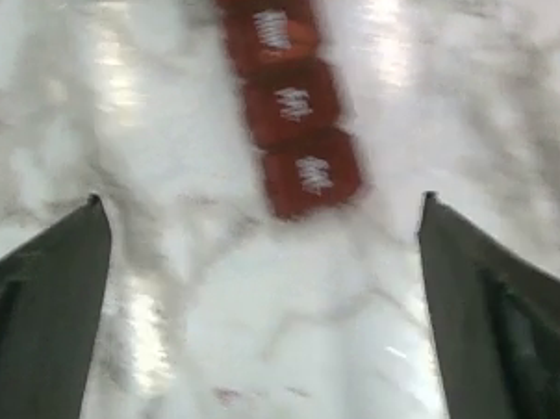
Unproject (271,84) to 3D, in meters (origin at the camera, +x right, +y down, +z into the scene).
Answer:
(-0.003, -0.049, 0.278)

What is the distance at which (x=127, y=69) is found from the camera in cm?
30.5

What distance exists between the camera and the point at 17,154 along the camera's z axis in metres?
0.309

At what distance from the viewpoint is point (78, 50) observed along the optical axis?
30.6cm

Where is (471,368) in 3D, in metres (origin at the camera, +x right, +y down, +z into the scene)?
(0.029, 0.024, 0.112)

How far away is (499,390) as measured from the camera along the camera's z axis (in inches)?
3.83

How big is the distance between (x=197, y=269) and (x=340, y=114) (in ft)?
0.292

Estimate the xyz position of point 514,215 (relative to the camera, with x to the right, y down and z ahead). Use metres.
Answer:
(0.096, 0.002, 0.300)

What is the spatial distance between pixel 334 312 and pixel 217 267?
5.2 centimetres

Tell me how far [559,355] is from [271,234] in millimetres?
230

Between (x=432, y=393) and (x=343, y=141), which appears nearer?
(x=343, y=141)

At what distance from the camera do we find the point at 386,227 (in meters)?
0.303

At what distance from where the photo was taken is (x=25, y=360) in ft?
0.343

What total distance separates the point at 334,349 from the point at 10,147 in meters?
0.160

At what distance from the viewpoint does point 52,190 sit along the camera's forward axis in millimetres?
310

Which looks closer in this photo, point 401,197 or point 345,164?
point 345,164

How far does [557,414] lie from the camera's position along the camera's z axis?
0.077 metres

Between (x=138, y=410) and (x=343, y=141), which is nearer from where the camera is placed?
(x=343, y=141)

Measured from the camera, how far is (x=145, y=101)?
30.5 cm

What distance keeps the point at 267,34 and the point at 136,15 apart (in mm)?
63

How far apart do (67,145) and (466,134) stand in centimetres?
16.7
